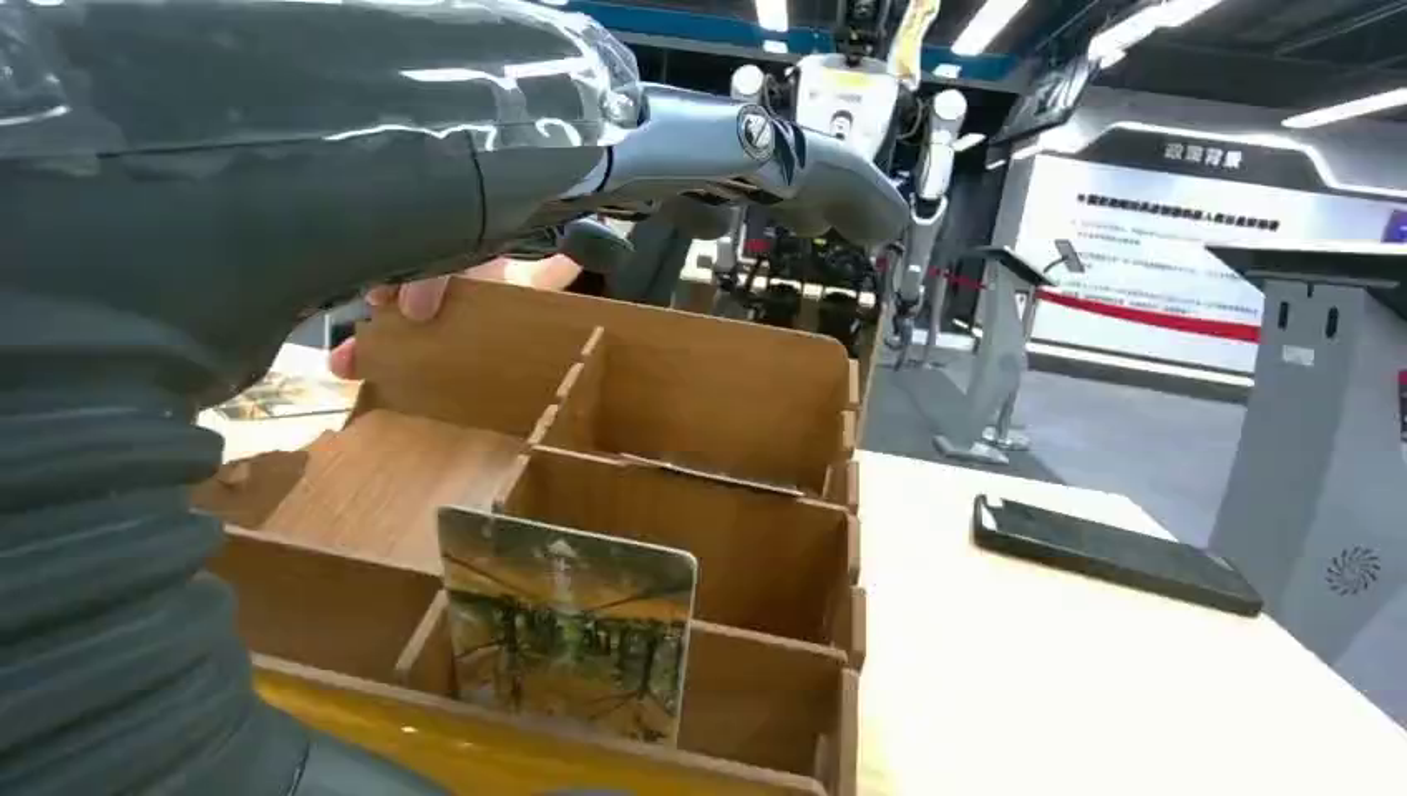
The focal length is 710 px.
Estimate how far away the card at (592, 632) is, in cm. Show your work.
Physical size ≈ 4.3 cm
Edges: (449, 605), (687, 651)
Apparent size = sqrt((687 - 449)^2 + (651 - 605)^2) = 242 px
Depth = focal length * physical size / apparent size = 710 * 4.3 / 242 = 12.6 cm
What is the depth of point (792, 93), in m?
1.915
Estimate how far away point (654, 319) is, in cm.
24.6
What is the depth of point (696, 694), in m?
0.138
